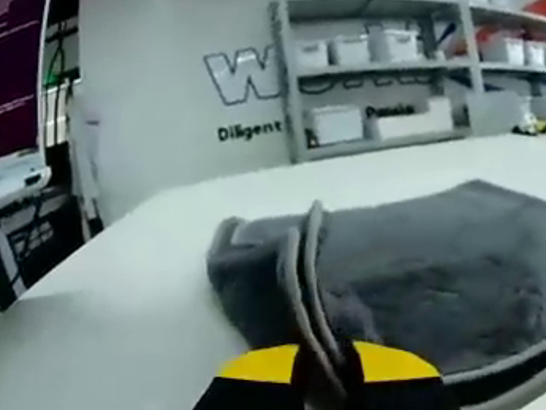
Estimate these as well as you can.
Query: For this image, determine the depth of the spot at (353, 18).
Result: 262.4 cm.
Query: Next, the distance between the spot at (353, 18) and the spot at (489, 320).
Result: 307.9 cm.
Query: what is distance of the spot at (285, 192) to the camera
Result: 68.5 cm.
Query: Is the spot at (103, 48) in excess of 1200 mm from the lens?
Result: Yes.
